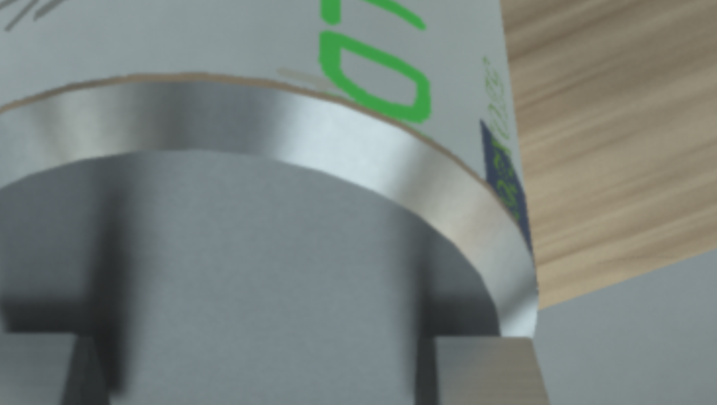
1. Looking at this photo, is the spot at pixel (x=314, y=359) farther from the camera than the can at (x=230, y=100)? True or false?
true
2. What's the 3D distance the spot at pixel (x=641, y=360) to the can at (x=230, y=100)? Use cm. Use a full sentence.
Between the spot at pixel (x=641, y=360) and the can at (x=230, y=100), the distance is 26 cm.
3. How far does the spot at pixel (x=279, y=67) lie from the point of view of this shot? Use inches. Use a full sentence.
From the lens, the spot at pixel (x=279, y=67) is about 4 in away.
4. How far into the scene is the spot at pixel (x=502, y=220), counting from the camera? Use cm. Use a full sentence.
The spot at pixel (x=502, y=220) is at a depth of 11 cm.
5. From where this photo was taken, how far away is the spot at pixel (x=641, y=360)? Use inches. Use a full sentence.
The estimated depth of the spot at pixel (x=641, y=360) from the camera is 13 in.
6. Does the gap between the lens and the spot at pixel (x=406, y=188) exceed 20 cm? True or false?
false
